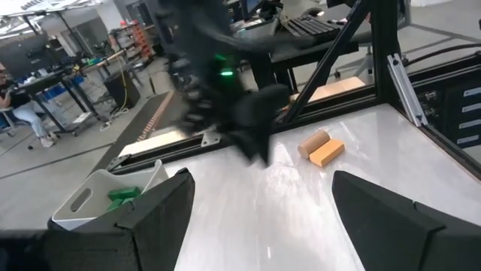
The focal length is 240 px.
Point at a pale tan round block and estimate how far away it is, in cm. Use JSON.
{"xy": [313, 141], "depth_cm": 46.4}
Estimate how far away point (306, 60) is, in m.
0.82
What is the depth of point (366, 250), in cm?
8.3
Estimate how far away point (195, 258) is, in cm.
36.8
